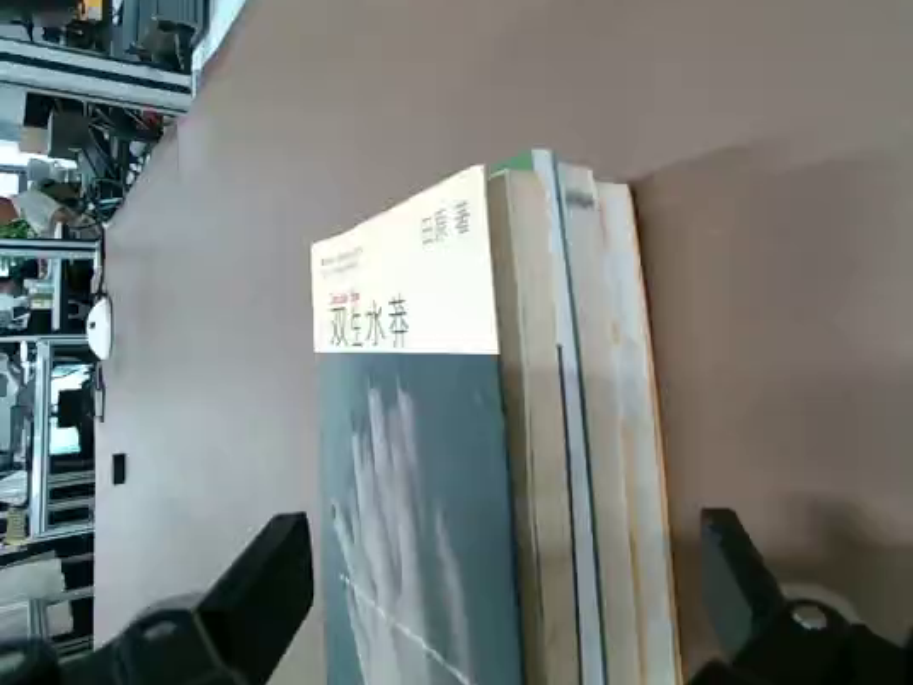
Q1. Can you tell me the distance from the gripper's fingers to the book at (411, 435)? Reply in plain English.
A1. The separation between the fingertips and the book at (411, 435) measures 7.5 cm.

